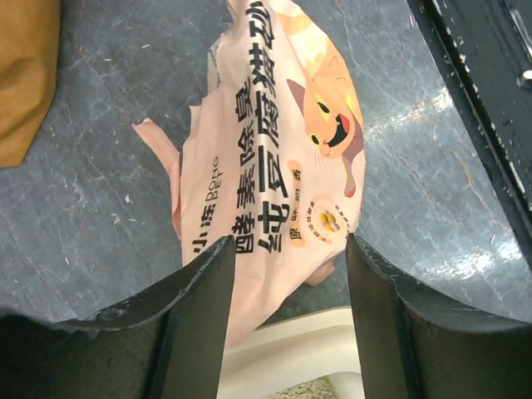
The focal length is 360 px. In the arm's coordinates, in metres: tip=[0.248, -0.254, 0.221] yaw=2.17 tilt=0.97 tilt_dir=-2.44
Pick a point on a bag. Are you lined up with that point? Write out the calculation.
Bag: at (269, 159)
Where the gripper would land if lowered vertically: (309, 240)
Offset right in the image ≈ -0.019 m
Offset up in the image ≈ 0.045 m
Image right, in the arm's axes = (cos(yaw), sin(yaw)) = (cos(2.17), sin(2.17)) = (-0.564, 0.826)
Image up, in the arm's axes = (-sin(yaw), cos(yaw)) = (-0.826, -0.564)
Move = offset right * image right + offset up * image up = -0.019 * (-0.564, 0.826) + 0.045 * (-0.826, -0.564) = (-0.026, -0.041) m
Target = tip + move = (0.248, -0.254) + (-0.026, -0.041) = (0.222, -0.295) m
Distance to move = sqrt((-0.026)^2 + (-0.041)^2) = 0.049 m
Lined up (within 0.02 m)? 0.049 >= 0.02, so no
